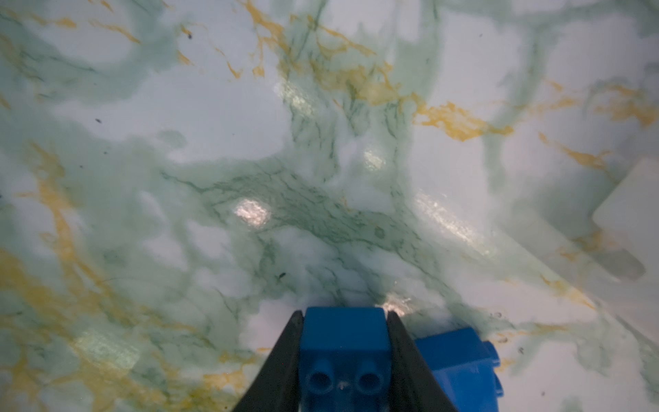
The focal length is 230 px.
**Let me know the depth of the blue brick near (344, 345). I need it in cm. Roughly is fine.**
8cm

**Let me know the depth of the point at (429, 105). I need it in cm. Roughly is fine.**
9cm

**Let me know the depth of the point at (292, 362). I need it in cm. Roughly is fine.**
7cm

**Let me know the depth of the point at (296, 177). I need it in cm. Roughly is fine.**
9cm

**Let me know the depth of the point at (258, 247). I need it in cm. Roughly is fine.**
10cm

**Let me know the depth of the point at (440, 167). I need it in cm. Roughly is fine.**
9cm

